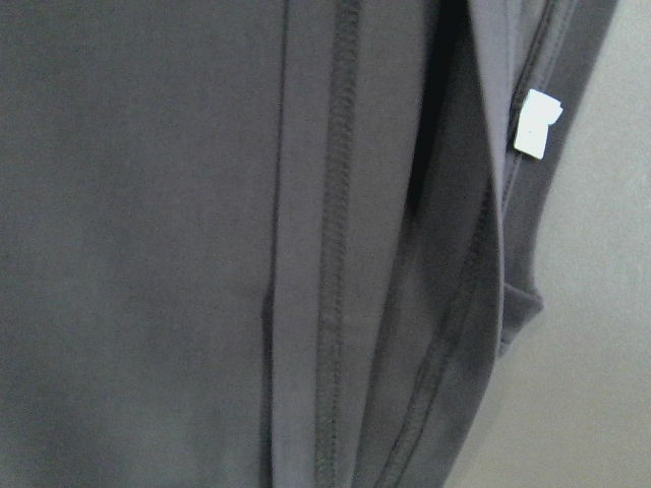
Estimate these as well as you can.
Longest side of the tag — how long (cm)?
2.0 cm.
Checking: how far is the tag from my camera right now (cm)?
14.8 cm.
